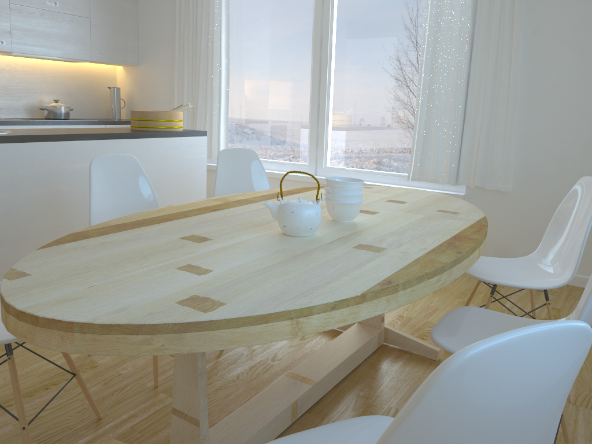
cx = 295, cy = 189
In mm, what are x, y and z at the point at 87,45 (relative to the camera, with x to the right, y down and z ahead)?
(-2107, -1455, 5158)

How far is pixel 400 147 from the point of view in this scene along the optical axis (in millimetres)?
4223

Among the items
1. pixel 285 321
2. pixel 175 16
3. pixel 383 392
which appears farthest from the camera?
pixel 175 16

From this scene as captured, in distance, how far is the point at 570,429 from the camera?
1896 millimetres

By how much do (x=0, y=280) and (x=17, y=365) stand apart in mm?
661

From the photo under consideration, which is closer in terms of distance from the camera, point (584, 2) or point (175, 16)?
point (584, 2)

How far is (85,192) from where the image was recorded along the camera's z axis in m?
3.07

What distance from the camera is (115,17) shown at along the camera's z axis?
540 centimetres

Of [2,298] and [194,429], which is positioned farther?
[194,429]

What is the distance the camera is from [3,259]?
2705mm

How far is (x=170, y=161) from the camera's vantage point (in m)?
3.61

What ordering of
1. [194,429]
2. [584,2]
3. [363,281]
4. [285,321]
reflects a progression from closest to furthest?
[285,321] → [363,281] → [194,429] → [584,2]

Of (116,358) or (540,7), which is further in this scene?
(540,7)

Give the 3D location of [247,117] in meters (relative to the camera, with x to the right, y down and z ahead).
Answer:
(-0.48, -0.71, 5.06)

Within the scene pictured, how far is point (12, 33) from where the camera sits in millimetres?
4539

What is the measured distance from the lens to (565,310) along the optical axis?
307cm

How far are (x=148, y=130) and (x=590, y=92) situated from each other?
3004mm

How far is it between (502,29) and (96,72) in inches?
168

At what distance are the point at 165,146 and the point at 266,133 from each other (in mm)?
1563

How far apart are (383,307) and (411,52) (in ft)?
10.7

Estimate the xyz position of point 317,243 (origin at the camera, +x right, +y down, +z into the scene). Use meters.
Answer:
(0.07, 0.17, 1.60)

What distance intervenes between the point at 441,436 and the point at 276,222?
1312 millimetres

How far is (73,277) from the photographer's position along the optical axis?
3.98ft
